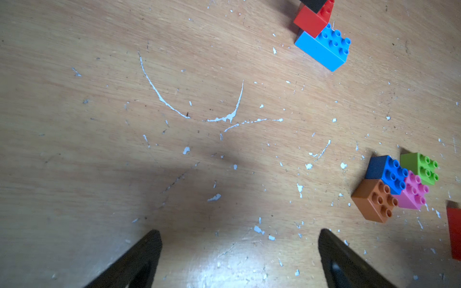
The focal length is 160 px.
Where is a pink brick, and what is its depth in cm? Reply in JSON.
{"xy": [410, 198], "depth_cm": 19.0}
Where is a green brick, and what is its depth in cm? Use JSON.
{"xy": [416, 162], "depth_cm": 20.8}
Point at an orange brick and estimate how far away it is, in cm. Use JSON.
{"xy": [375, 202], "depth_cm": 17.0}
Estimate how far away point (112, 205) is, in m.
0.118
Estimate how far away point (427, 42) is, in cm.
31.3
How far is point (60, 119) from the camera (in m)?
0.118
